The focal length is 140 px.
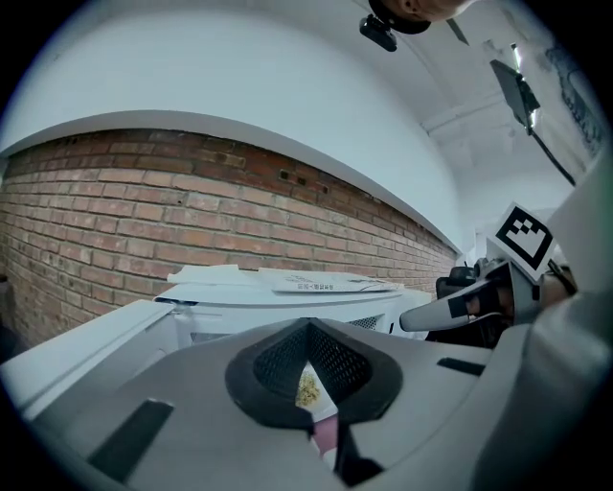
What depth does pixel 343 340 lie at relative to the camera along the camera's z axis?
0.072 metres

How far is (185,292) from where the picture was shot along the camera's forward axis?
0.114 m

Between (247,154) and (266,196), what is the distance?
0.182m

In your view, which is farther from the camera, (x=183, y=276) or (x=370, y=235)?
(x=370, y=235)

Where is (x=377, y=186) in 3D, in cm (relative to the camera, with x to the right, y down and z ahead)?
(32.8, -28.3, 61.0)

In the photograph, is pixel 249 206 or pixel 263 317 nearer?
pixel 263 317

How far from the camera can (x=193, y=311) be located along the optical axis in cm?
10.4

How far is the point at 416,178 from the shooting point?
79.0cm

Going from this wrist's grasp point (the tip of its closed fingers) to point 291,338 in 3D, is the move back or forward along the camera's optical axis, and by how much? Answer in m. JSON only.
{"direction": "back", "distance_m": 0.027}

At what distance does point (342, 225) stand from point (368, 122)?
57.6 cm

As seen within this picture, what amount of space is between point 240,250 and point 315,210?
1.105 ft

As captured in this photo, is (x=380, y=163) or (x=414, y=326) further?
(x=380, y=163)

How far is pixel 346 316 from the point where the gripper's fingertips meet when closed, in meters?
0.095

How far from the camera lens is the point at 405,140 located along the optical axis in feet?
2.521

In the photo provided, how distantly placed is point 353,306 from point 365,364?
5.63 inches

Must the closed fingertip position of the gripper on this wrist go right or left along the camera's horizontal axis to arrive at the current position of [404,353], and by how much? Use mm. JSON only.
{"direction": "right", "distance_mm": 40}

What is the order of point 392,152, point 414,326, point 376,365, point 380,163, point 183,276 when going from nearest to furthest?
point 376,365
point 414,326
point 183,276
point 380,163
point 392,152

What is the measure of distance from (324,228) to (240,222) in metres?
0.335

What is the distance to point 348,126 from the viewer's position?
51.5cm

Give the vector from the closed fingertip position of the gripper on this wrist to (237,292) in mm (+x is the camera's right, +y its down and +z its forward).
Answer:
(-87, -3, 40)

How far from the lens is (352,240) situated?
691 mm

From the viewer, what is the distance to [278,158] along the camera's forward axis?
0.527 m

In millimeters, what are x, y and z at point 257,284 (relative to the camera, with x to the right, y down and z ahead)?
(-69, 51, 190)

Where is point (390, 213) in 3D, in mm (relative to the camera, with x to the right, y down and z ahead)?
(536, -218, 853)

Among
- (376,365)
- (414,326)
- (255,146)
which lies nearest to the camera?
(376,365)

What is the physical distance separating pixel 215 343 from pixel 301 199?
0.563 m

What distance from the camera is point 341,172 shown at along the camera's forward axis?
559 millimetres
